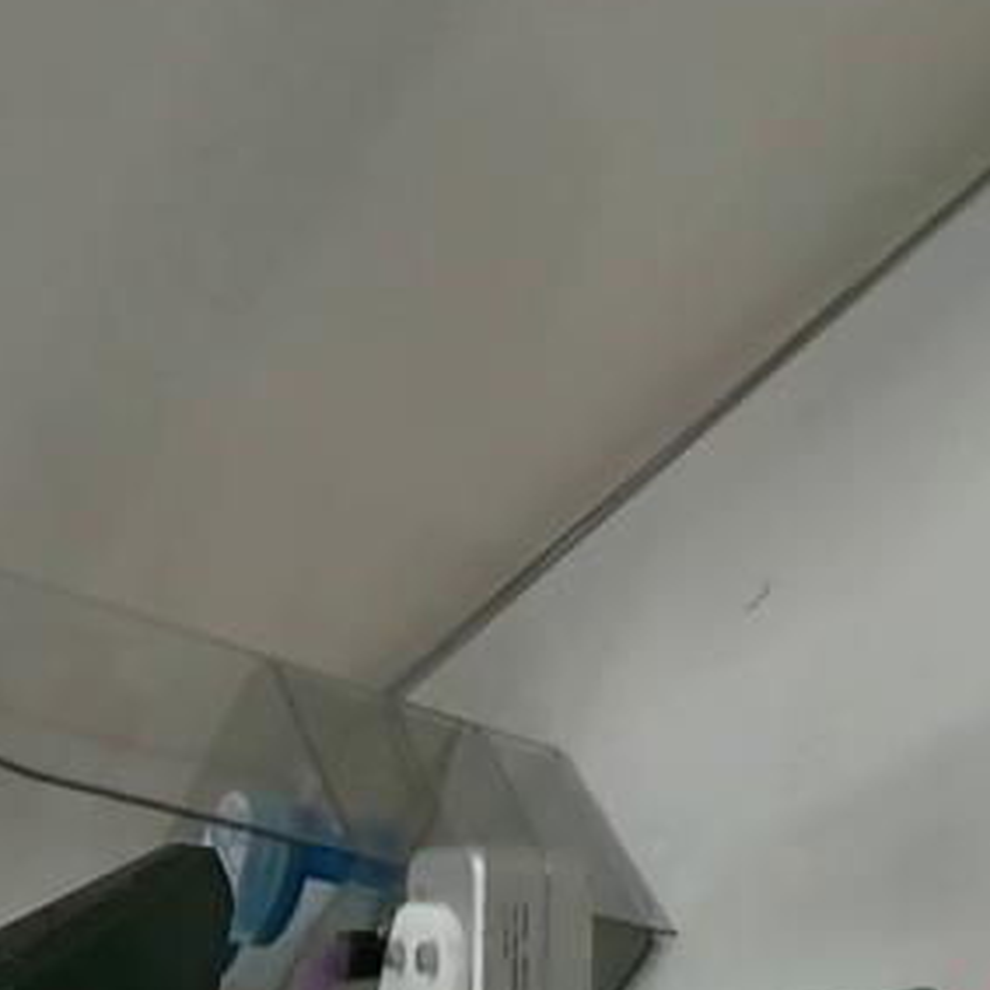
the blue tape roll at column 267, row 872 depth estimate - 59.3 centimeters
